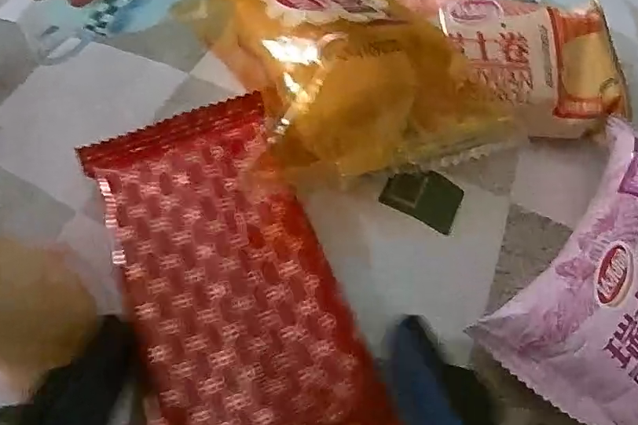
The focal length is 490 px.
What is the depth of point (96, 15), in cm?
19.8
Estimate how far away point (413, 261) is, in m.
0.134
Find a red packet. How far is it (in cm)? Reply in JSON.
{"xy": [271, 415], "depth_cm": 10.5}
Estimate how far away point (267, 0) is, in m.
0.131
